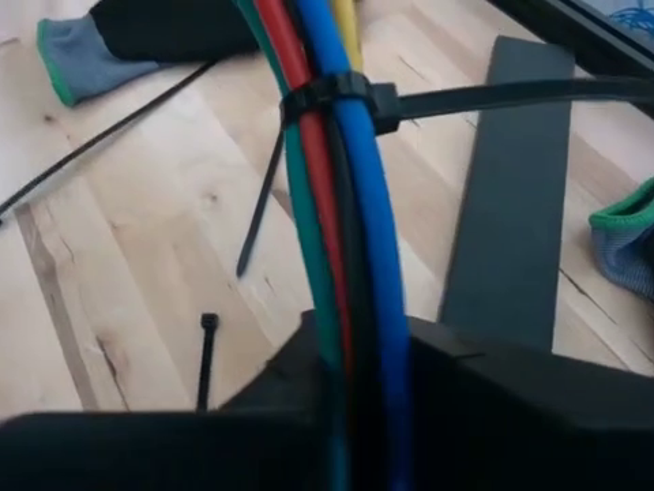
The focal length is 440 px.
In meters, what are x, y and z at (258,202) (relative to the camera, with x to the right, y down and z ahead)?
(-0.039, -0.024, 0.246)

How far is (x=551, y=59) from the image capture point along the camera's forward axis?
29.3 centimetres

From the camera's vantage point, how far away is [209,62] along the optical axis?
0.302 m

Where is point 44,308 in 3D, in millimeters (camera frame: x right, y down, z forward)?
(-144, 32, 215)

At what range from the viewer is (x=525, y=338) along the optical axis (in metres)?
0.204

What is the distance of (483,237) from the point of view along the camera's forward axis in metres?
0.230

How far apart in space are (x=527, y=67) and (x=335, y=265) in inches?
10.94

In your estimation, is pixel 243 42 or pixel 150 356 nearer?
pixel 150 356

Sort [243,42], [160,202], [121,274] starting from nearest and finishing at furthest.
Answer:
[121,274] < [160,202] < [243,42]

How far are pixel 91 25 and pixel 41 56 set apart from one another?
43mm

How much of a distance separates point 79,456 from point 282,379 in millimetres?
32

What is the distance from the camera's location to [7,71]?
298mm

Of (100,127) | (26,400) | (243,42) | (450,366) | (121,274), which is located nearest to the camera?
(450,366)

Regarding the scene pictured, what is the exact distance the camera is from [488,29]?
1.049 feet

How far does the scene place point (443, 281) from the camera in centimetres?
22.5

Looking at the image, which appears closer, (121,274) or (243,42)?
(121,274)

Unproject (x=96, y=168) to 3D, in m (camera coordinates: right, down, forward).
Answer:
(-0.140, -0.047, 0.258)

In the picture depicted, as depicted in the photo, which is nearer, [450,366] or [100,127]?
[450,366]

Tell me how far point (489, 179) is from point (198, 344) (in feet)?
0.583

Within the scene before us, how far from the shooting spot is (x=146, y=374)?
20.1cm

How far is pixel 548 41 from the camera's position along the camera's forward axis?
0.311 metres

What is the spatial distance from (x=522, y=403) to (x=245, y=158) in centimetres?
23.3

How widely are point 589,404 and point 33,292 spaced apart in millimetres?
249
